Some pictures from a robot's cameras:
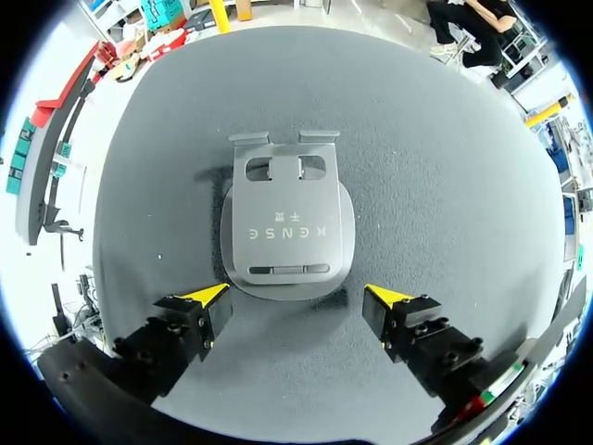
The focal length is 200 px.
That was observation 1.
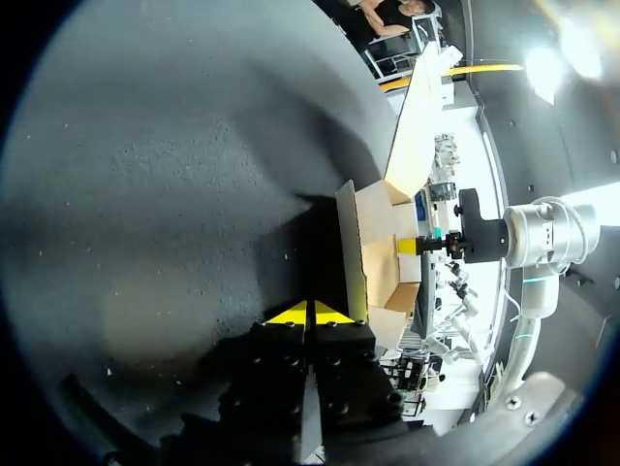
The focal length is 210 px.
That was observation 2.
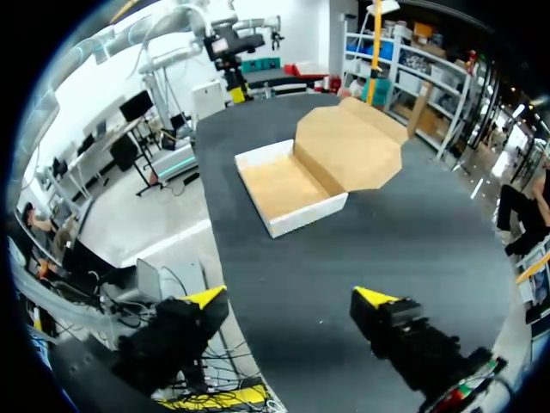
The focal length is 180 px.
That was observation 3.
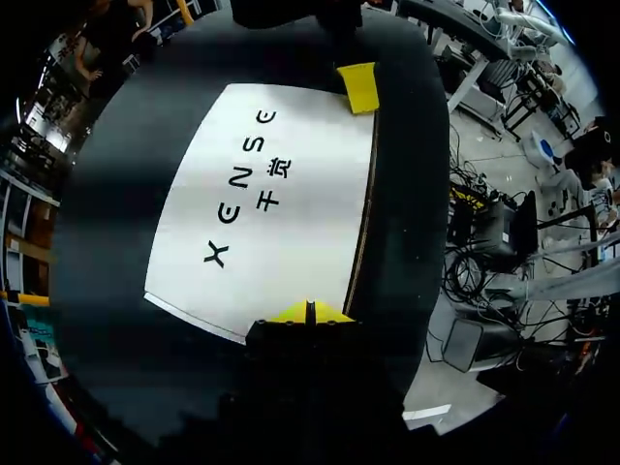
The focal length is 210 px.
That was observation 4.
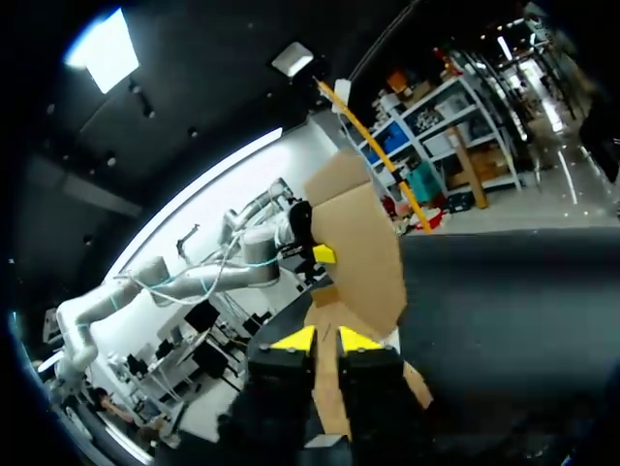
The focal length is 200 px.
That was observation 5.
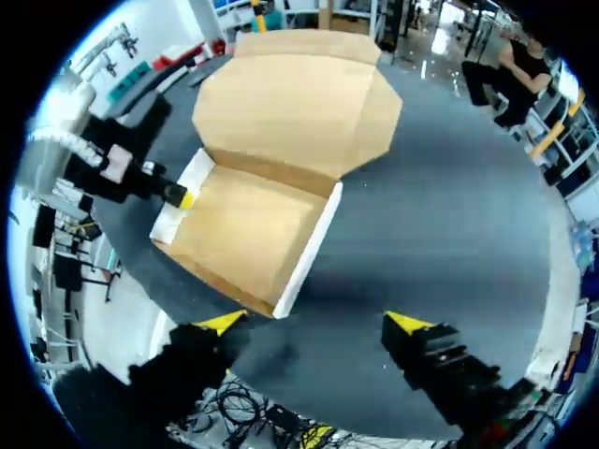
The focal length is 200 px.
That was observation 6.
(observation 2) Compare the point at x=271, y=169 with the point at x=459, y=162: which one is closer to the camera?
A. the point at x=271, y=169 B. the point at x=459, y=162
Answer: A.
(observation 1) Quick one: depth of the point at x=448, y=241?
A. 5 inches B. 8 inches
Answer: A.
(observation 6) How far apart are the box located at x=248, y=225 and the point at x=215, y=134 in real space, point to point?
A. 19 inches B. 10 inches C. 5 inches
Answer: C.
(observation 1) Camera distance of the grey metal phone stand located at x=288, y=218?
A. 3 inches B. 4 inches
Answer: B.
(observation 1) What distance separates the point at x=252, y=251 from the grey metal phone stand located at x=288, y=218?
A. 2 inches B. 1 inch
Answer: B.
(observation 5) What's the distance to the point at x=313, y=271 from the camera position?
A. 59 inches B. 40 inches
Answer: A.
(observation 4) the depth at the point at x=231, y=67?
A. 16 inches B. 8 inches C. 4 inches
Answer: B.
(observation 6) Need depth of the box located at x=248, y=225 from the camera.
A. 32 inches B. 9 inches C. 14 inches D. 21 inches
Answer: B.
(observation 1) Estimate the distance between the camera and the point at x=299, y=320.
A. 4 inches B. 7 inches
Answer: A.
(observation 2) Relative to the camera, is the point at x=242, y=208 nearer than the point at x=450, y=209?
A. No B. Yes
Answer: B.
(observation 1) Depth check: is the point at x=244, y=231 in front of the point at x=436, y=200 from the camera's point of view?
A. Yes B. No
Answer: A.
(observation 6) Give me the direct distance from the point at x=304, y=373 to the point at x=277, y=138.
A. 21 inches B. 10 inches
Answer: B.
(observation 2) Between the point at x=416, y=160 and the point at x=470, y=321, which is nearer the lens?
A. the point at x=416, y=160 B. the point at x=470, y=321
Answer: A.
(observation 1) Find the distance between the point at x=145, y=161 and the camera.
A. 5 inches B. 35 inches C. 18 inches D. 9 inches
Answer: A.
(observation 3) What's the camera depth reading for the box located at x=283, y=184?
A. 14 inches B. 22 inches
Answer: A.
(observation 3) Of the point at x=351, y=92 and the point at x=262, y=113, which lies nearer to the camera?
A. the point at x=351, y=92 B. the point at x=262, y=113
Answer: B.
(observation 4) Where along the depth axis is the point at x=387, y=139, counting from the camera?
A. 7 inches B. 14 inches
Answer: A.
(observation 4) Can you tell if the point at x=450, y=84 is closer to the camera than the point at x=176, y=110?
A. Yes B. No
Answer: B.
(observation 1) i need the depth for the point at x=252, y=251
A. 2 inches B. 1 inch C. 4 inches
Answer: C.
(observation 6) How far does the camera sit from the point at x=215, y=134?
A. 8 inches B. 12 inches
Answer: A.
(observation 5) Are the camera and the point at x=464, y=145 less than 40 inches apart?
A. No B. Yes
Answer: A.
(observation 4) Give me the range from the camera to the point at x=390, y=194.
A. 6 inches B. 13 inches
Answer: A.
